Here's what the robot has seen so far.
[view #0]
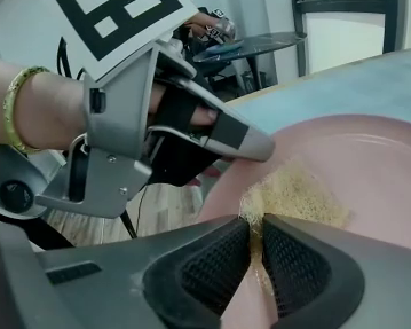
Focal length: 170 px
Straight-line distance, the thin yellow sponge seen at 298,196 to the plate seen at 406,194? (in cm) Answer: roughly 10.5 centimeters
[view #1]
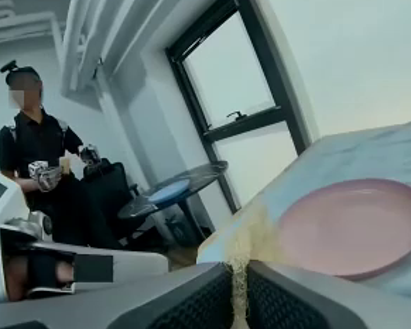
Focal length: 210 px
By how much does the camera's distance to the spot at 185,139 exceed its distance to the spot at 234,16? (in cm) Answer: roughly 59.1 centimeters
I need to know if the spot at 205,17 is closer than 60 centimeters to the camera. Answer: nope
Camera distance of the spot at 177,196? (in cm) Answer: roughly 110.0 centimeters
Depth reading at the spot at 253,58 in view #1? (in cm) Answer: roughly 127.7 centimeters
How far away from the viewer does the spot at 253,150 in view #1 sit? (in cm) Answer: roughly 158.9 centimeters
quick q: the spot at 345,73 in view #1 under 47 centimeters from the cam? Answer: nope
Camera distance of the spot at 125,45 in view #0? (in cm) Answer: roughly 6.6 centimeters
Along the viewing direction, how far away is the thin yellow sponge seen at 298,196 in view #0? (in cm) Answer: roughly 12.5 centimeters
